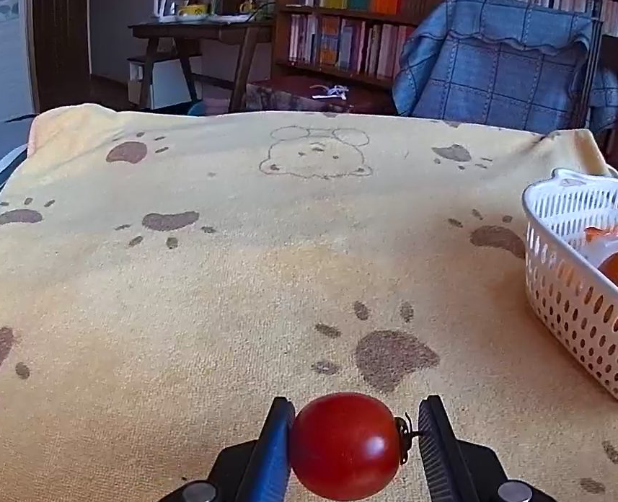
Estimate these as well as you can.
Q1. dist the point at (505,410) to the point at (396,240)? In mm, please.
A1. I get 145 mm.

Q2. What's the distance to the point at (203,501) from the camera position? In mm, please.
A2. Around 73 mm.

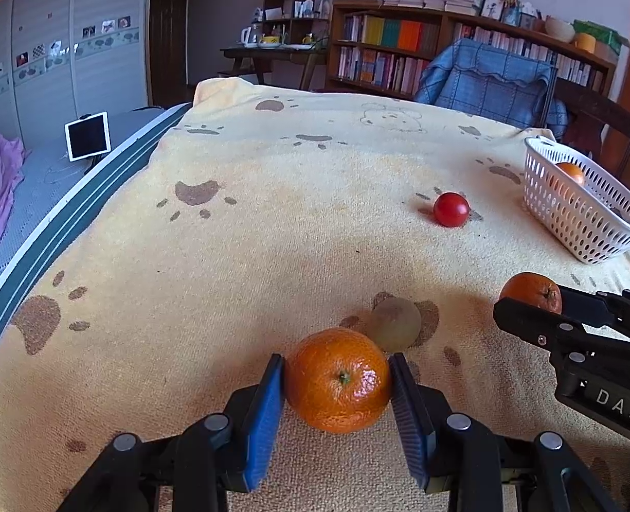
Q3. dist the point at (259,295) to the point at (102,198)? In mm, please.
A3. I get 224 mm.

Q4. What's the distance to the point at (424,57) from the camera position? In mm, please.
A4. Around 1348 mm.

